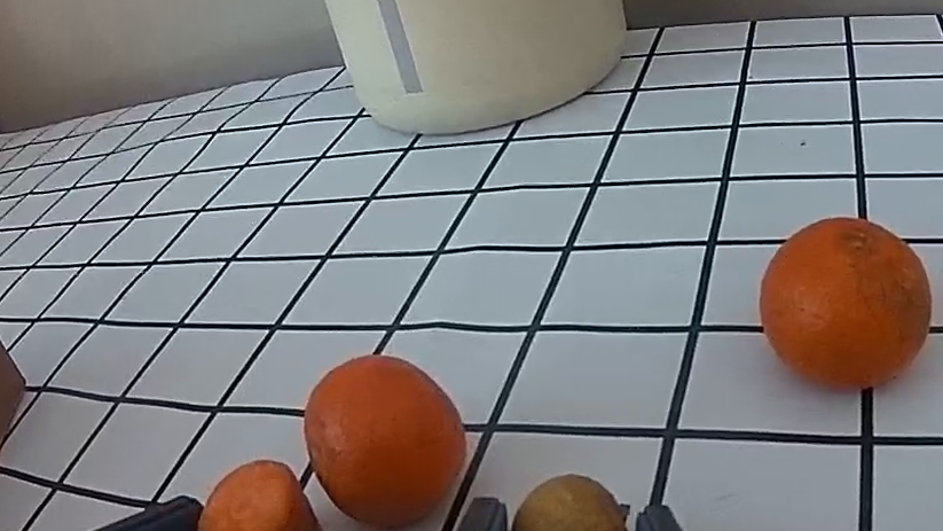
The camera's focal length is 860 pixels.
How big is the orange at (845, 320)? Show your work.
Real span ≈ 4.0 cm
Endpoints: (845, 218), (845, 388)
Span in the image = 388 − 218 = 170 px
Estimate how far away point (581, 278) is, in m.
0.260
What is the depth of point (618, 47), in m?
0.369
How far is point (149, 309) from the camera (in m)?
0.304
